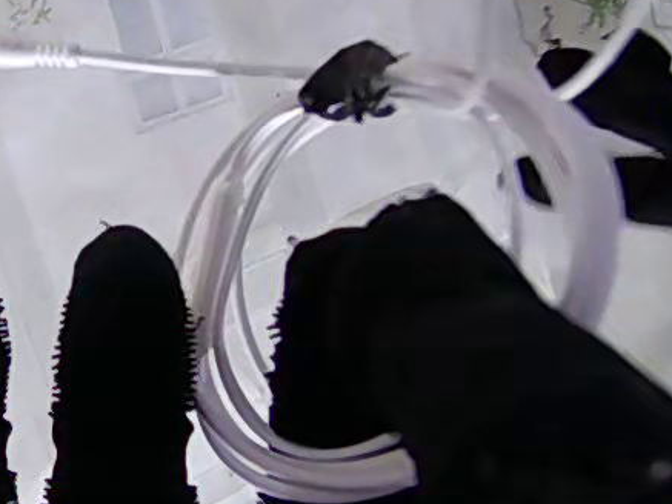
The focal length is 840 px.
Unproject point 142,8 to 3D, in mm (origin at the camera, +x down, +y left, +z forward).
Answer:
(-202, 159, 683)

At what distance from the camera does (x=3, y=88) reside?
2.025 feet

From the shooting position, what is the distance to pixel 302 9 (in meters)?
0.78

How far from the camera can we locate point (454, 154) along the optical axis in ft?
2.93

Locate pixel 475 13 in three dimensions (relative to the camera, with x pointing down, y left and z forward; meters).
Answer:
(-0.237, -0.129, 0.911)

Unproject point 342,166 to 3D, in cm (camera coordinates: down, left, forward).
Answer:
(-8.0, -0.1, 82.3)

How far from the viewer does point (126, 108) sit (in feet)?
2.23

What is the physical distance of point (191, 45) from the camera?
0.71 meters

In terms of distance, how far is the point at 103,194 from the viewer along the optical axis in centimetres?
67.3

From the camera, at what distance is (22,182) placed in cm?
63.1

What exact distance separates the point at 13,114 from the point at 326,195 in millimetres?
310

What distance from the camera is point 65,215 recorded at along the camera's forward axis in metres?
0.66

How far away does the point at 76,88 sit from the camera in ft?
2.14
